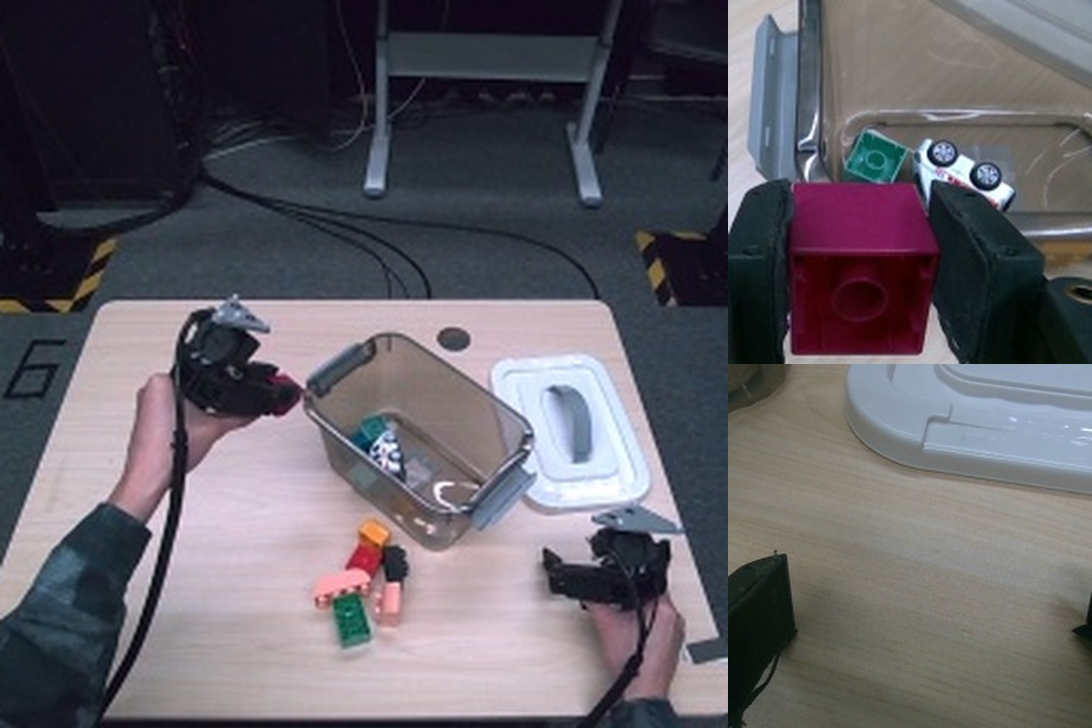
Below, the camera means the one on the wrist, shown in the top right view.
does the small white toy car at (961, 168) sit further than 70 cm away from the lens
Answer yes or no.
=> No
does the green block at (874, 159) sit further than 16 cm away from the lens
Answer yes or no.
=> Yes
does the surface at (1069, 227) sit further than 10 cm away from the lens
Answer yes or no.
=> Yes
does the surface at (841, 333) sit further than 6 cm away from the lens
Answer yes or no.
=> Yes
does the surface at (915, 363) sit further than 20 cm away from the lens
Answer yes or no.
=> Yes
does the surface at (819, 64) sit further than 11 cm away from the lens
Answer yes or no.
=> Yes
